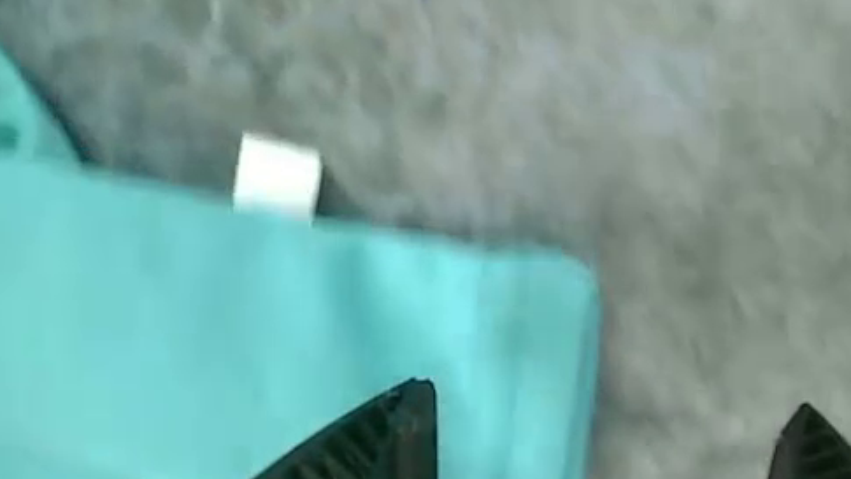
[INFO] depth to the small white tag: 5 inches
